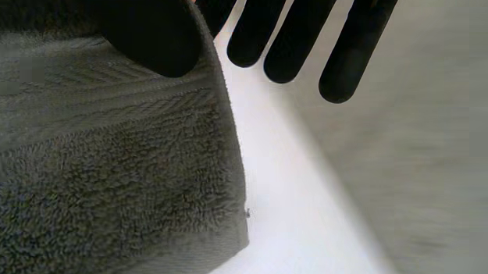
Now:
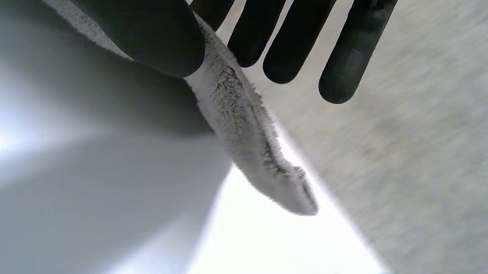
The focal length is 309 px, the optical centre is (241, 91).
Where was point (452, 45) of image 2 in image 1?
out of view
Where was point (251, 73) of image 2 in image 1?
[379, 232]
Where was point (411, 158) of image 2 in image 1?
out of view
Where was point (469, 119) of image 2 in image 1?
out of view
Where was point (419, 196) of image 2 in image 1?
out of view
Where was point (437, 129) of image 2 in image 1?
out of view
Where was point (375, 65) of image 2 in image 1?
out of view
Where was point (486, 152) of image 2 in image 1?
out of view
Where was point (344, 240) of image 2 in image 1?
out of view
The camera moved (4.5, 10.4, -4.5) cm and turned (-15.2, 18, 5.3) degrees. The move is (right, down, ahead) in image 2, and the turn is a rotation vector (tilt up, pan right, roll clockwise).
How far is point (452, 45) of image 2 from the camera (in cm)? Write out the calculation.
Match in image 1: out of view, so can't triangulate
Depth by eye ~ 48.7 cm
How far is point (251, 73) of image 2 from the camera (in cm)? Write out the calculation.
Match in image 1: (379, 232)
Lens distortion: small
Without the rotation = (379, 232) rotated by (15.2, -18, -5.3) degrees = (275, 127)
Parallax in y = 127 - 73 = 54 px
Pixels from centre = 127 - 91 = 36 px
Depth = (focal length * move down - pixels from centre * move ahead) / parallax = (309 * 10.4 - 36 * (-4.5)) / 54 = (3213.6 - (-162)) / 54 = 3375.6 / 54 = 62.5 cm
